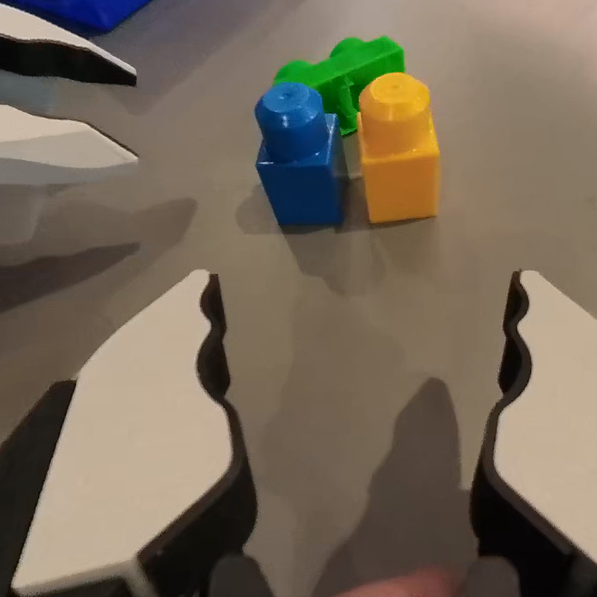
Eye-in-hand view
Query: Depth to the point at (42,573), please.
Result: 2.5 in.
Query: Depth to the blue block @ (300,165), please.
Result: 8.0 in.
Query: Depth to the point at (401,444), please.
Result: 6.7 in.
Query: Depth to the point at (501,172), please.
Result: 8.9 in.
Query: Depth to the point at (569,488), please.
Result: 2.5 in.
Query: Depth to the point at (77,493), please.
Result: 2.9 in.
